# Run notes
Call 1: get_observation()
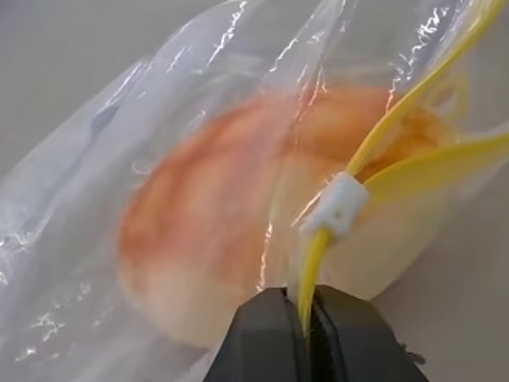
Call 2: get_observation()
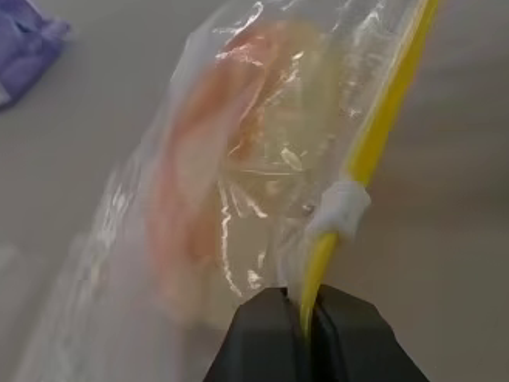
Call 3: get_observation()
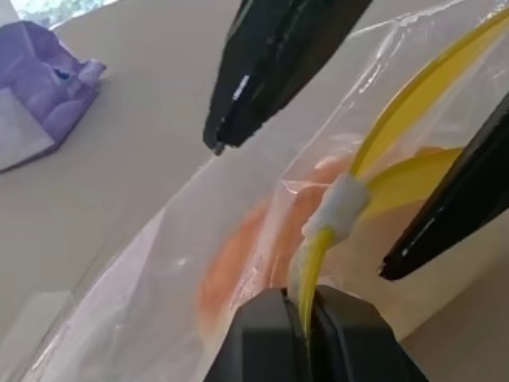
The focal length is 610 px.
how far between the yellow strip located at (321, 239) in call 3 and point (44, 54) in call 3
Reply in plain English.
Just about 446 millimeters.
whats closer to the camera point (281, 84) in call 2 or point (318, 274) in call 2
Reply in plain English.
Point (318, 274) in call 2, I think.
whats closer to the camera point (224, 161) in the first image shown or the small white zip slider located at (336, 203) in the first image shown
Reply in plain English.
The small white zip slider located at (336, 203) in the first image shown is closest.
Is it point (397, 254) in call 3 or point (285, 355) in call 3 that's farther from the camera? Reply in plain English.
point (397, 254) in call 3
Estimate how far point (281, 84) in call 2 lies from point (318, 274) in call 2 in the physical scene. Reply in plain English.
Around 71 millimeters.
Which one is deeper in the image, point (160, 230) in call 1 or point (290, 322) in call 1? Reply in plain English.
The more distant is point (160, 230) in call 1.
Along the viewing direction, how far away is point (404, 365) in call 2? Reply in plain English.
Roughly 70 millimeters.
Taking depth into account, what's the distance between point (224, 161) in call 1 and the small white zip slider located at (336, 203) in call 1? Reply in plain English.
76 millimeters
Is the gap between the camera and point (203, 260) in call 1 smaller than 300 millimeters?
yes
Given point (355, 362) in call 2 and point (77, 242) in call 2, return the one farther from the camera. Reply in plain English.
Probably point (77, 242) in call 2.
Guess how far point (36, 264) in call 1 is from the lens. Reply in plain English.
It's roughly 218 millimeters from the lens.
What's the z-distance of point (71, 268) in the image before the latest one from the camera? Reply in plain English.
Depth: 247 millimeters.
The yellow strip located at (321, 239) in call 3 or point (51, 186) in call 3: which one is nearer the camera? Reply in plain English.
The yellow strip located at (321, 239) in call 3 is closer to the camera.
